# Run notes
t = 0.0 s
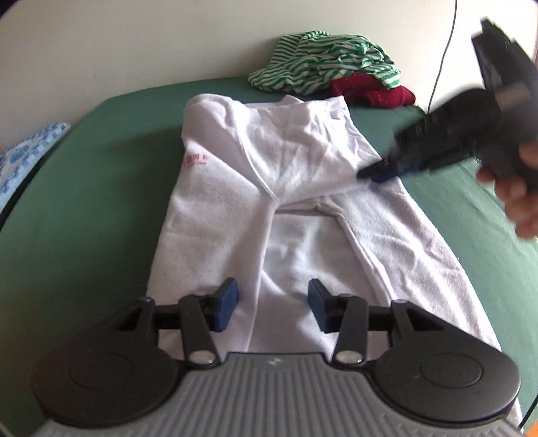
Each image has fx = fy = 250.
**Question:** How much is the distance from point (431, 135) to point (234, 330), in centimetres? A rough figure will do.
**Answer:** 18 cm

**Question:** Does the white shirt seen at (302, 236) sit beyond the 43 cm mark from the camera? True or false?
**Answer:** false

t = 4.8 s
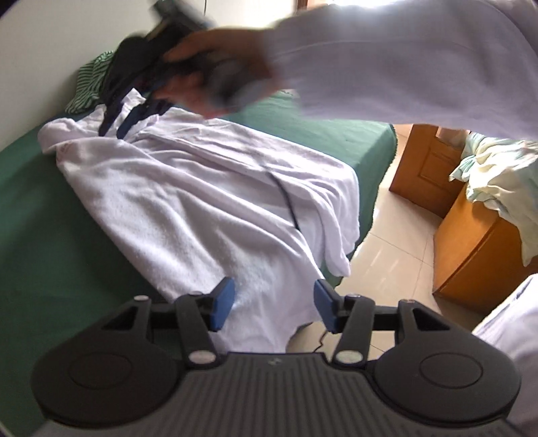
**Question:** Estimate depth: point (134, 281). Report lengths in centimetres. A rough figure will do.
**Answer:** 16 cm

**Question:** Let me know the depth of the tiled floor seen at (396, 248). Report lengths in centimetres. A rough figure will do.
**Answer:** 118 cm

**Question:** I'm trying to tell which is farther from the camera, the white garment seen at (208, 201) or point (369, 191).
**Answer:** point (369, 191)

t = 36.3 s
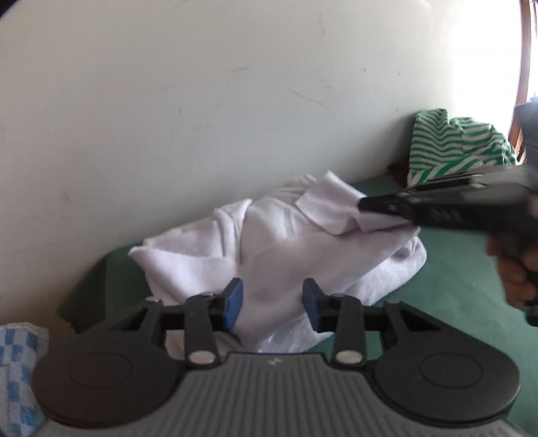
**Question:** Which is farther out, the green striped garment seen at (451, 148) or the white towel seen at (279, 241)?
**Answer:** the green striped garment

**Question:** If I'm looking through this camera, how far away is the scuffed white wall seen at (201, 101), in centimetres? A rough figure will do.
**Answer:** 20 cm

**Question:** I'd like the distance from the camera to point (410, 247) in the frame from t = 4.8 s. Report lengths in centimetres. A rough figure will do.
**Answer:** 119 cm

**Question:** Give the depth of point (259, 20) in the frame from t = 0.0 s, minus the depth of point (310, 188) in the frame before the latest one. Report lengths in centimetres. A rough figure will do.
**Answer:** 21 cm

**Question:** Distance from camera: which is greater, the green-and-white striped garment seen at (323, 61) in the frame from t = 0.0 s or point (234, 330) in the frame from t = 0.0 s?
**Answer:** the green-and-white striped garment seen at (323, 61) in the frame from t = 0.0 s

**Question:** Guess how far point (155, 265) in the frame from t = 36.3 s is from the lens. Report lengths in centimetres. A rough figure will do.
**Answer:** 15 cm

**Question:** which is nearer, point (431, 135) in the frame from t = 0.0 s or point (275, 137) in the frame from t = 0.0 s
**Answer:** point (431, 135) in the frame from t = 0.0 s

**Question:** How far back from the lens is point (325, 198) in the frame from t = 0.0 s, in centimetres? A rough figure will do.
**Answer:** 22 cm

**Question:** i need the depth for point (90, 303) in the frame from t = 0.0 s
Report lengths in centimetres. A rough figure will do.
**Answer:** 15 cm

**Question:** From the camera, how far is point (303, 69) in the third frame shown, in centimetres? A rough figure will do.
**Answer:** 24 cm

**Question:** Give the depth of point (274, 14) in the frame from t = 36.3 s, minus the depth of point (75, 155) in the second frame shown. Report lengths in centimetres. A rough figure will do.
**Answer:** -7 cm

